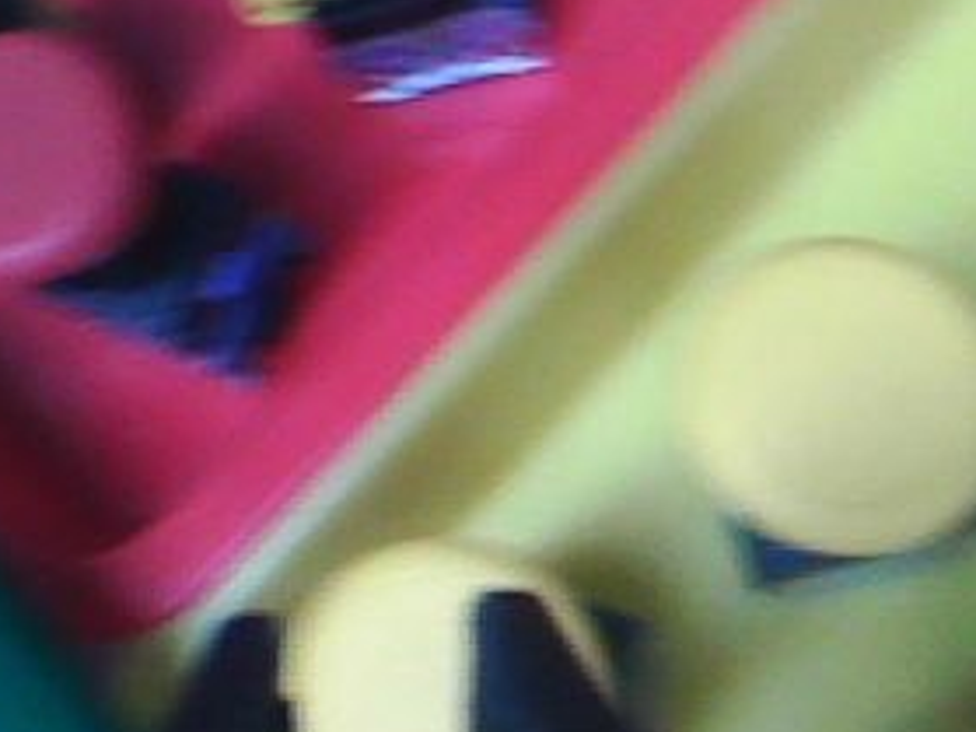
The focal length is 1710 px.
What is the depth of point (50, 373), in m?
0.306
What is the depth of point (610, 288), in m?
0.278
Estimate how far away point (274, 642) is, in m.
0.108
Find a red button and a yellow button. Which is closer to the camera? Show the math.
Red button: at (29, 176), depth ≈ 23.3 cm
Yellow button: at (851, 411), depth ≈ 19.7 cm
Compare the depths: 19.7 < 23.3
Closer: yellow button
